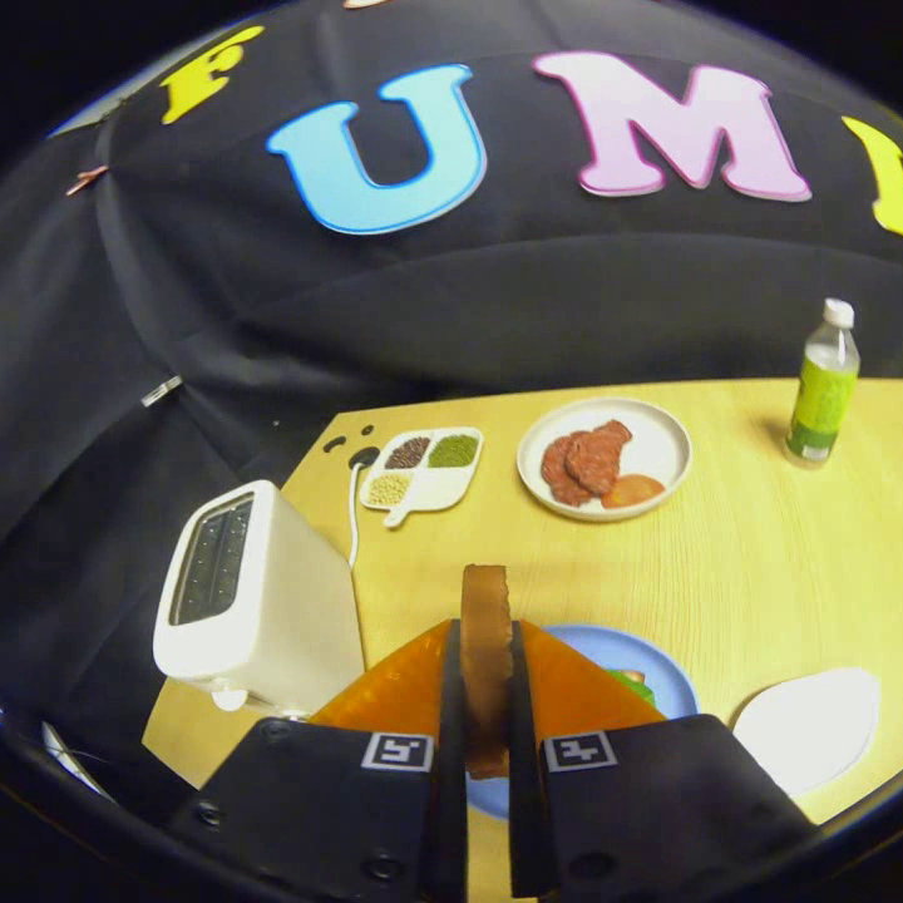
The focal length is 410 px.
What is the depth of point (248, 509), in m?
0.314
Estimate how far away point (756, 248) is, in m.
0.413
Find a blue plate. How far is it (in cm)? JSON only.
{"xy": [611, 647], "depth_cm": 29.1}
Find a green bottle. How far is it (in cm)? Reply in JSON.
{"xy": [828, 374], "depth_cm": 28.9}
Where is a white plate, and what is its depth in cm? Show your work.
Position in the image: (656, 455)
Edges: (517, 459), (690, 459)
Size in the image = 690 − 517 = 173 px
True size ≈ 20.7 cm
Distance = focal length × true size / size in the image = 410 × 20.7 / 173 = 49.1 cm
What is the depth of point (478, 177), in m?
0.420
